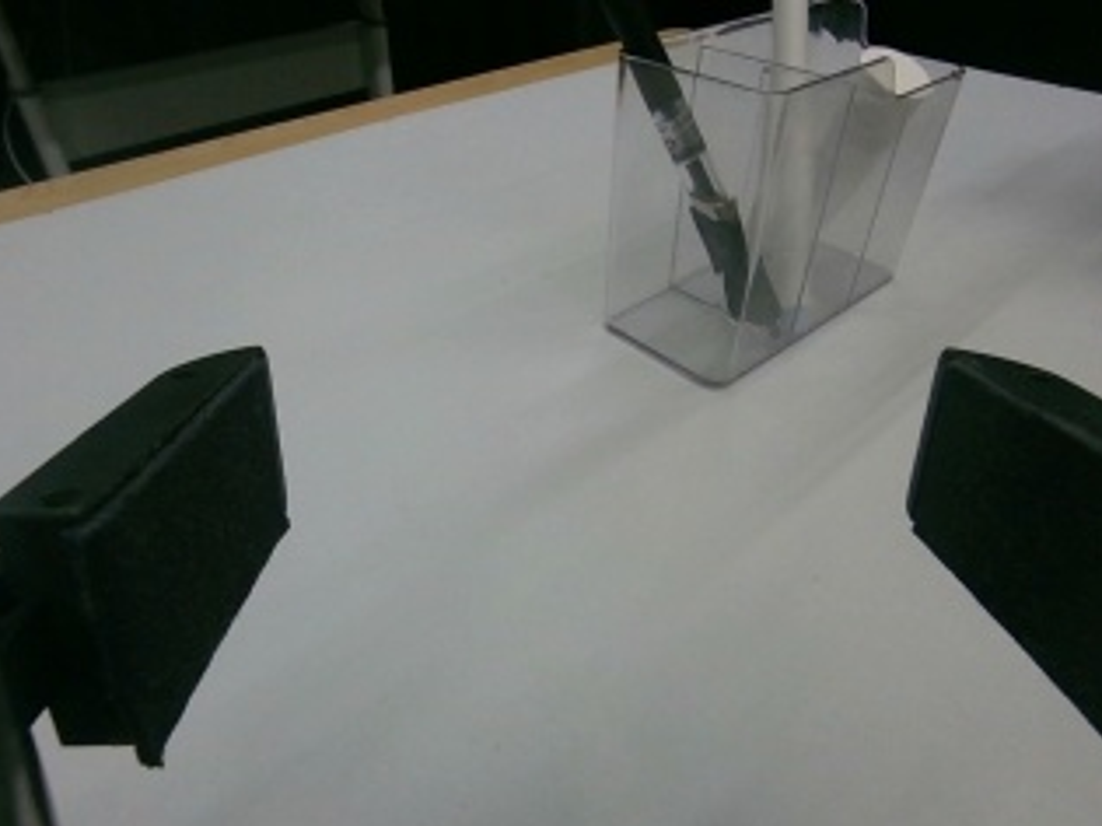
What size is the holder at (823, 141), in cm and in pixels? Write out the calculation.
Real span ≈ 10.5 cm
Edge pixels: (708, 384), (791, 69)
Apparent span = sqrt((791 - 708)^2 + (384 - 69)^2) = 326 px
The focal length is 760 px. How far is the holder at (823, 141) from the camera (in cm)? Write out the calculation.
Depth = focal length * real span / apparent span = 760 * 10.5 / 326 = 24.5 cm
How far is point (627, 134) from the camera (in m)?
0.24
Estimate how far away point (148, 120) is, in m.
1.54
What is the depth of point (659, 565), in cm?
20.8
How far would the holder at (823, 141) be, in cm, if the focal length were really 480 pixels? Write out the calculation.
Depth = focal length * real span / apparent span = 480 * 10.5 / 326 = 15.5 cm
